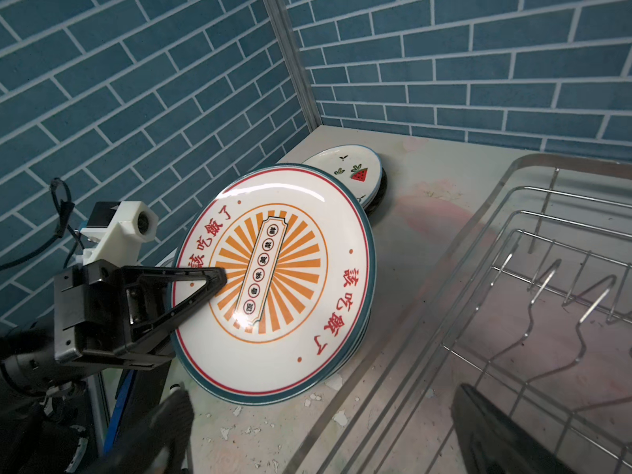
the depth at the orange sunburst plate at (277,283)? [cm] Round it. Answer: 22
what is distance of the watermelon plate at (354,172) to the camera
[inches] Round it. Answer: 20
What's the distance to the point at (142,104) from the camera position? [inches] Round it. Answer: 22
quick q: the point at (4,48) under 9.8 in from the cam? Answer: Nope
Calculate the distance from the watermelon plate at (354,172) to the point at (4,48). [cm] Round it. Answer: 57
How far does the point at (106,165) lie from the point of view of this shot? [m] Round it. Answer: 0.53
